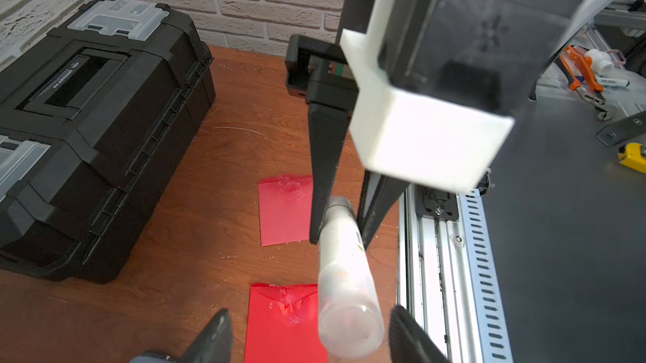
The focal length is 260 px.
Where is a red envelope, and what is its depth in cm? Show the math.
Pixel: (284, 191)
Opposite edges: (285, 174), (287, 242)
Size in the image = √((287 - 285)² + (242 - 174)²) = 68 px
True size ≈ 11.7 cm
Depth = focal length × true size / size in the image = 260 × 11.7 / 68 = 44.7 cm
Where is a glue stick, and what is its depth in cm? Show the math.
Pixel: (352, 325)
Opposite edges: (318, 277), (371, 276)
Size in the image = √((371 - 318)² + (277 - 276)²) = 53 px
True size ≈ 2.3 cm
Depth = focal length × true size / size in the image = 260 × 2.3 / 53 = 11.3 cm
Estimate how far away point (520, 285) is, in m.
0.39
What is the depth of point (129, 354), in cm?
35.1
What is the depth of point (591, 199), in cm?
47.1
